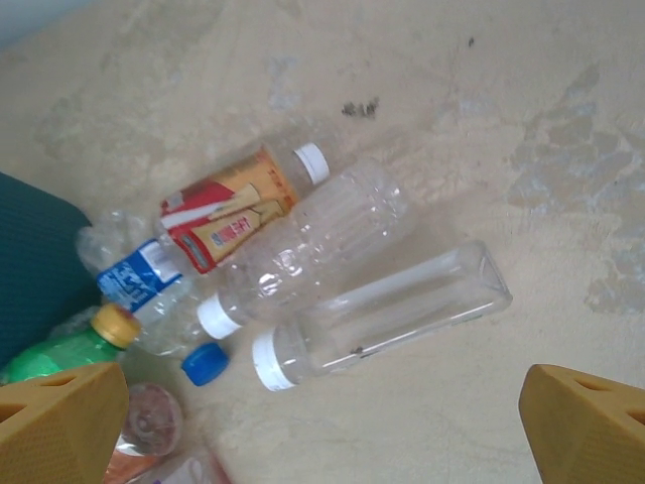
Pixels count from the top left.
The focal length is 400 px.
Taking the top-left corner as the origin, which would have the maximum y pixel coordinate, the orange-labelled bottle at pixel (237, 207) or the loose blue cap at pixel (204, 364)?
Answer:
The loose blue cap
Relative to the orange-labelled bottle at pixel (237, 207), does the gripper go away from or toward it when sliding slightly right in the camera's view?
Answer:
Away from
Is the loose blue cap at pixel (204, 364) neither right of the centre nor in the exact middle of the photo?
Answer:
Yes
